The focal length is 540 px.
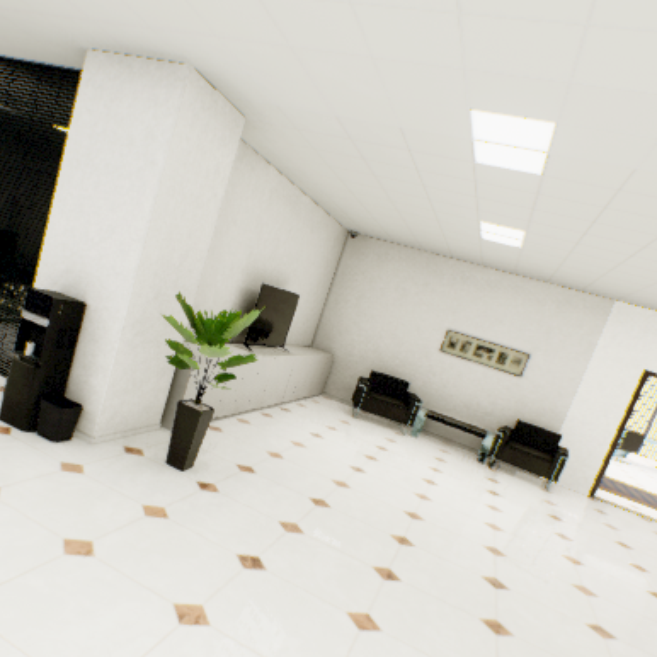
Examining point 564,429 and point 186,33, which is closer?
point 186,33

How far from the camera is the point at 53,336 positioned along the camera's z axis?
3.97 m

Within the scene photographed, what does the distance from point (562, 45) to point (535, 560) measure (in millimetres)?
4281

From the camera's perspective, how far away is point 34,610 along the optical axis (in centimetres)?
215

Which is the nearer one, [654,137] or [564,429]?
[654,137]

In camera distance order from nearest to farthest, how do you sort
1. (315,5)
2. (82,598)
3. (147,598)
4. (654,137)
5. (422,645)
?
(82,598) < (147,598) < (315,5) < (422,645) < (654,137)

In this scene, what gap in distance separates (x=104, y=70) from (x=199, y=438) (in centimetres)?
301

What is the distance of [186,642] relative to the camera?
7.60 feet

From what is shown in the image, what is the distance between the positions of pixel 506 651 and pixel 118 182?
4.23 m

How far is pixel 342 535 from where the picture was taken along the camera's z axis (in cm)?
417

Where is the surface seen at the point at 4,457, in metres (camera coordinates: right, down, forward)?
(-2.26, 0.89, 3.44)

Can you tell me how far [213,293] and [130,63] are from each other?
8.50 feet

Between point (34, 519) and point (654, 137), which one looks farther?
point (654, 137)

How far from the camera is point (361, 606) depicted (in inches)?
126

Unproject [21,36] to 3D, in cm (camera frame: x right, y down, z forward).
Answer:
(-257, -241, 447)

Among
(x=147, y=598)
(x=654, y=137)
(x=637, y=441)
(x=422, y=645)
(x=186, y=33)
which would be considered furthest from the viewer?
(x=637, y=441)

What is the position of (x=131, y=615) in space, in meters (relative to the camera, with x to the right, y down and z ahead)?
(-0.93, 1.36, 2.36)

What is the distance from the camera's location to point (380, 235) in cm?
968

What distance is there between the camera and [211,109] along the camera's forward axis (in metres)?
4.50

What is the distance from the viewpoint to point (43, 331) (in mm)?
4034

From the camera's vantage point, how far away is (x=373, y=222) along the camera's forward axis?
27.9ft

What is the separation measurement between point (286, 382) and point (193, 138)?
439cm

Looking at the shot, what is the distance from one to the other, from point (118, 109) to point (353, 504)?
3870 mm
